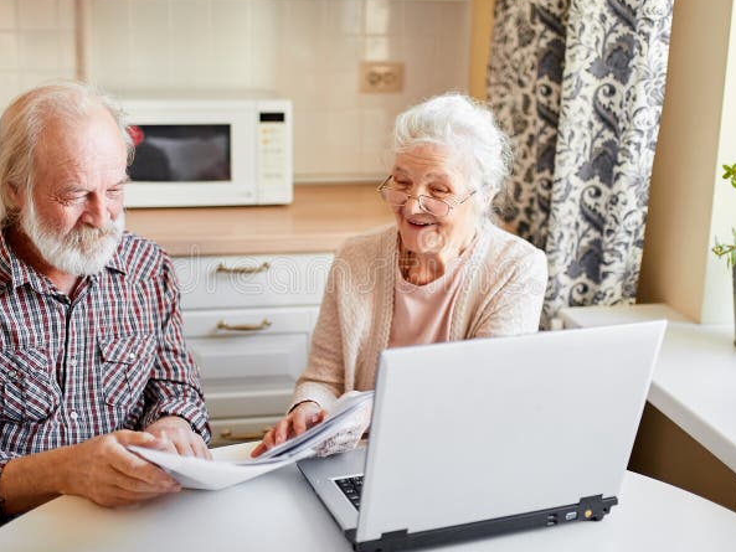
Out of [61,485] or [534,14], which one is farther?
[534,14]

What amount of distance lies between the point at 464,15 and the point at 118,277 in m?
1.69

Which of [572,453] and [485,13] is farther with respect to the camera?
[485,13]

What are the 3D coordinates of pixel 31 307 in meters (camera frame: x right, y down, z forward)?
(-0.57, 0.05, 1.56)

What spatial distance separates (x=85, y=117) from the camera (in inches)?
61.0

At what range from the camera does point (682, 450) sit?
2.11 meters

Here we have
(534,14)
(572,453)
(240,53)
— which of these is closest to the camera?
(572,453)

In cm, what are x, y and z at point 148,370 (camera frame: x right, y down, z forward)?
(-40, 17, 169)

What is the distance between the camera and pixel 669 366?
1.77 meters

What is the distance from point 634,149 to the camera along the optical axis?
6.74 feet

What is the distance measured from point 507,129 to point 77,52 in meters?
1.29

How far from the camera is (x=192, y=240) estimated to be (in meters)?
2.31

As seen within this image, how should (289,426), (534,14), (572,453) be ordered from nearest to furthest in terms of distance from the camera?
(572,453) < (289,426) < (534,14)

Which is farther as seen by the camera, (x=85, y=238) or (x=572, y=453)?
(x=85, y=238)

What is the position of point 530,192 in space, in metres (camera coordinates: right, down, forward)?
(0.42, -0.22, 2.43)

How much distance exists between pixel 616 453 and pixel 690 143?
1058 mm

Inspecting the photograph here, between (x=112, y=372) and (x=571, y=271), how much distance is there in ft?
3.67

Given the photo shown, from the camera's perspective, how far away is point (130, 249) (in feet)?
5.64

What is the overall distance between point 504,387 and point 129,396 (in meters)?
0.85

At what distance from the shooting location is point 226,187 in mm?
2602

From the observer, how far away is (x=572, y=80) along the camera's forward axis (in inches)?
84.3

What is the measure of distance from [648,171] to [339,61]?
3.86ft

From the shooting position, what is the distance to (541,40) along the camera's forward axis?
2.32 meters
